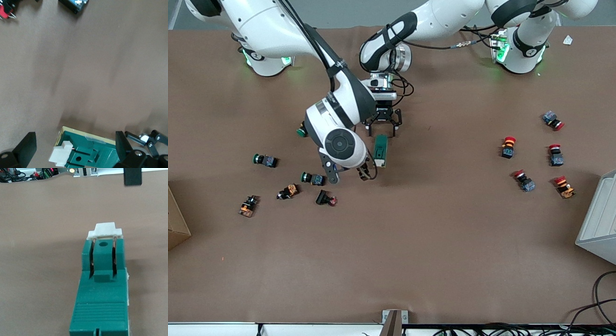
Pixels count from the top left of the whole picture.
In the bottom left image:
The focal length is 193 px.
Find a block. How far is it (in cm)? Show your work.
Location: (101, 303)
Opposite edges: (78, 287), (128, 287)
Apparent size = 128 − 78 = 50 px
Real size ≈ 4.4 cm
Depth = focal length × real size ÷ apparent size = 193 × 4.4 ÷ 50 = 17.0 cm
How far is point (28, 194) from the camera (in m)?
0.522
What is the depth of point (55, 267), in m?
0.247
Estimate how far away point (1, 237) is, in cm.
32.6
